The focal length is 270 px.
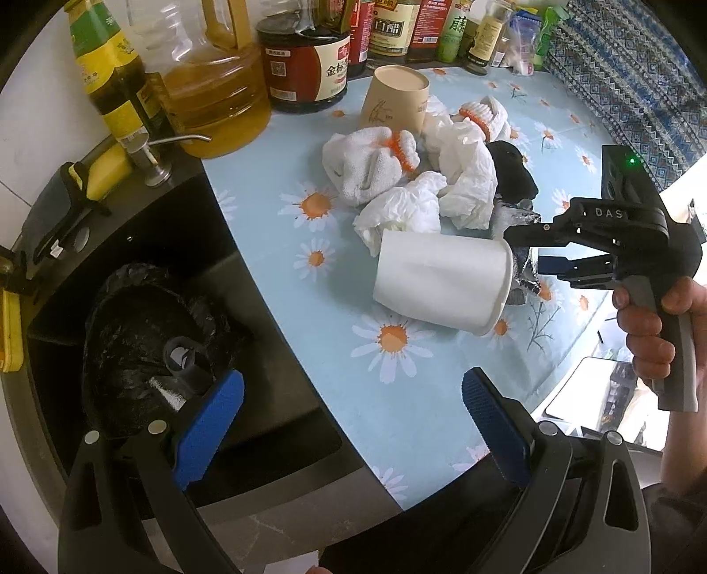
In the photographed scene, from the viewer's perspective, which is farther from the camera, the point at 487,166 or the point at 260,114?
the point at 260,114

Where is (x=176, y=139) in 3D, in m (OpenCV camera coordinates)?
(-0.169, -0.148, 0.187)

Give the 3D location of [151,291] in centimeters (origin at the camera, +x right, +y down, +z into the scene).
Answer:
(-25.2, -0.5, 27.0)

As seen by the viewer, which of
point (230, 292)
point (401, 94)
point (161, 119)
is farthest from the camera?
point (230, 292)

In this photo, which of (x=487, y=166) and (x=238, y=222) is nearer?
(x=487, y=166)

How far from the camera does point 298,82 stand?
218mm

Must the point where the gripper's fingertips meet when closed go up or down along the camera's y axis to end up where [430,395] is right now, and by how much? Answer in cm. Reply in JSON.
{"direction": "down", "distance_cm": 4.7}

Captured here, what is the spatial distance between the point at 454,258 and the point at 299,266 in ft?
0.400

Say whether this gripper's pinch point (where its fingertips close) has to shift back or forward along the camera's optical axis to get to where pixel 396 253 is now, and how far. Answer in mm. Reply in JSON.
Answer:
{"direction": "forward", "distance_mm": 44}

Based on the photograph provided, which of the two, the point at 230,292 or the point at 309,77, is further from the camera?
the point at 230,292

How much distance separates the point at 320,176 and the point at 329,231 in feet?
0.198

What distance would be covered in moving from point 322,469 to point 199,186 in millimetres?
305

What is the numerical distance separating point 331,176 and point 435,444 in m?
0.249

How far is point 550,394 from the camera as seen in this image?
0.701 feet

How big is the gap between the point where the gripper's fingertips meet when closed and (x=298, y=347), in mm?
85

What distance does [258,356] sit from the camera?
1.222ft

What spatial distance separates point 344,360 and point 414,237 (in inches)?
4.14

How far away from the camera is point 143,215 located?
0.228 meters

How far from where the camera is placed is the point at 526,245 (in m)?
0.180

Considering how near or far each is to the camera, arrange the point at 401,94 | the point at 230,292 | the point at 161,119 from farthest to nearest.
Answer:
the point at 230,292 → the point at 161,119 → the point at 401,94

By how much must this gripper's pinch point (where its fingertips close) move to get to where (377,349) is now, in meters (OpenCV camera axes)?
(0.018, 0.008, 0.080)

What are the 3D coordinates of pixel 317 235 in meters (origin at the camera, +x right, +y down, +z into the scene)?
(-0.032, -0.051, 0.228)

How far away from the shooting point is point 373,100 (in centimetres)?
19.8

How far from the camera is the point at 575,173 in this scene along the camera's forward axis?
29.3cm

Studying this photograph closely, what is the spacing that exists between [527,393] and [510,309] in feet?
0.276

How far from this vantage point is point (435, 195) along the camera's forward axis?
0.198 metres

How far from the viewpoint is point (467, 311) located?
0.572ft
